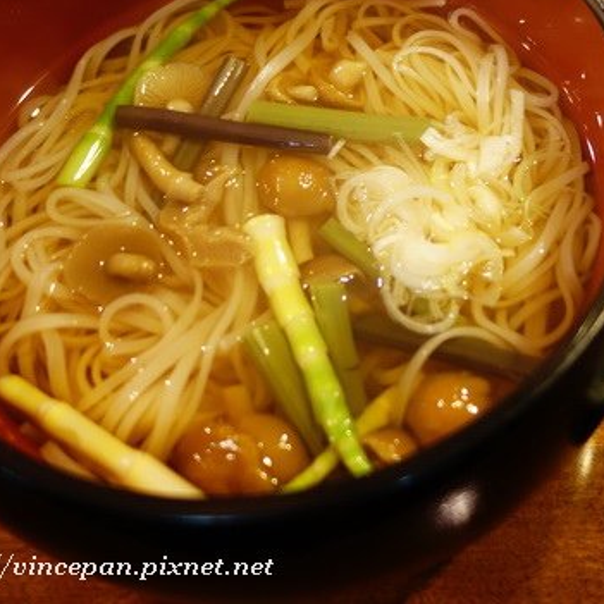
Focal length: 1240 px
Along the camera's viewing axis, the wild vegetable stalk @ (303,334) is 0.302 metres out.
The scene depth at the point at (468,214) is 0.334 metres.
The brown mushroom cap @ (114,260) sits 0.318 metres from the camera.
The z-distance from the camera to the point at (603,458) is 0.317 metres.
Along the camera's viewing axis, the point at (388,231) is 0.329 metres out.
The photo places the point at (183,209) at a depth of 0.329 metres.
